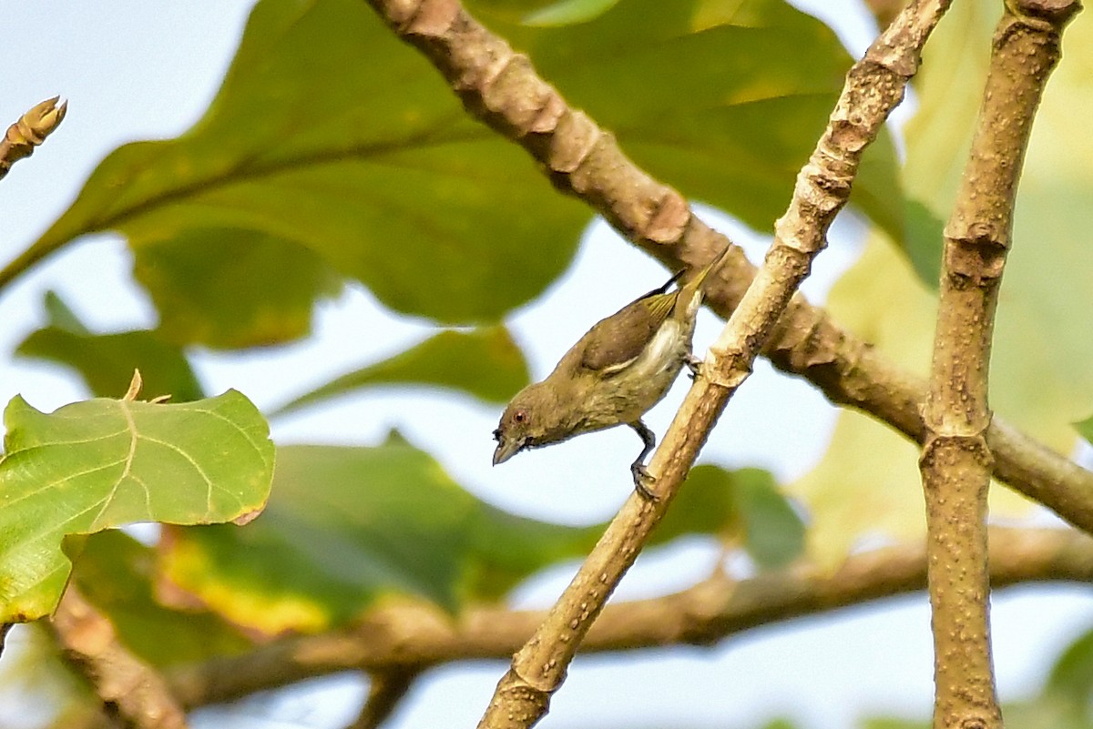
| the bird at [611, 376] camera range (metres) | 0.54 |
